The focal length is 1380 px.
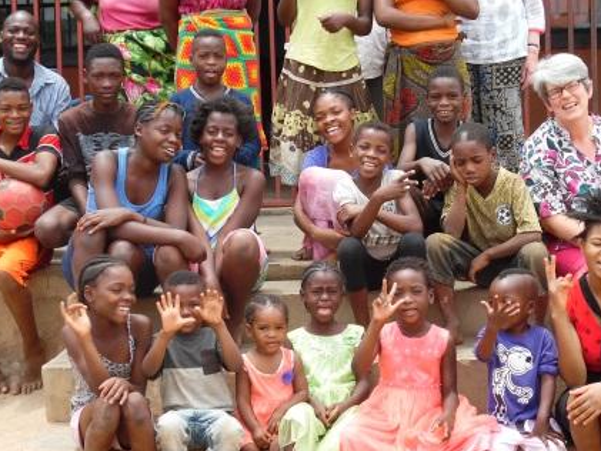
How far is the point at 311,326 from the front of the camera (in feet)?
17.3

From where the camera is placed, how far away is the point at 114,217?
545cm

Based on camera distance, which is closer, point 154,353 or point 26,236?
point 154,353

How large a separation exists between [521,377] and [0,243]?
2.45m

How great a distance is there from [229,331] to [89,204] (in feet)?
2.71

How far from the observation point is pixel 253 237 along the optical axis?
5438 millimetres

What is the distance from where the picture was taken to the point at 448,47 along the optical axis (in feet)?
20.2

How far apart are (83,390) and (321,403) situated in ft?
2.89

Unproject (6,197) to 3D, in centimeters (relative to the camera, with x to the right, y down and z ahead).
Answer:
(-127, -12, 600)

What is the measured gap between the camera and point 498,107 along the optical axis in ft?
21.0

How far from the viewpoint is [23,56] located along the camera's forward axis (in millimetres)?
6625

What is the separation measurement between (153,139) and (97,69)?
0.61m

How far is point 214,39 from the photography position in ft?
19.6

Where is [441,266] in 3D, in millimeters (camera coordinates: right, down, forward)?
(566, 163, 5525)

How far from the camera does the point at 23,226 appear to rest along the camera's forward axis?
6.08 meters

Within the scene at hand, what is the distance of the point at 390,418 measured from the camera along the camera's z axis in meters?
5.01

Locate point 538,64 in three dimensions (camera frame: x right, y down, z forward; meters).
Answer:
(1.00, -0.67, 5.77)

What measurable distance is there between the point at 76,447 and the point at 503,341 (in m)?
1.63

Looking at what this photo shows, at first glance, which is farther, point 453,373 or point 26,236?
point 26,236

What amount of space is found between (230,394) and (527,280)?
118 cm

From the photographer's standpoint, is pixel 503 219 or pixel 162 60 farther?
pixel 162 60
